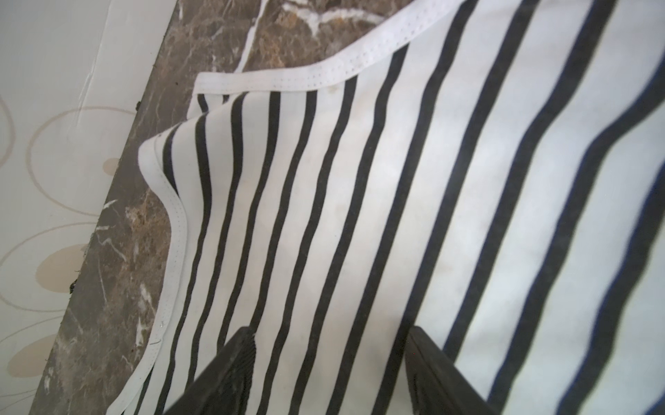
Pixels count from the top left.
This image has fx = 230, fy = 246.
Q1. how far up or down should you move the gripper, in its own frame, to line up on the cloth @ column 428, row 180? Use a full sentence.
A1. The gripper's vertical error to the cloth @ column 428, row 180, expressed in its own frame, is 2.1 in up.

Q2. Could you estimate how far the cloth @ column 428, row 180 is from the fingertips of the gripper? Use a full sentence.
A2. Measured at the fingertips, my distance to the cloth @ column 428, row 180 is 2.9 in.

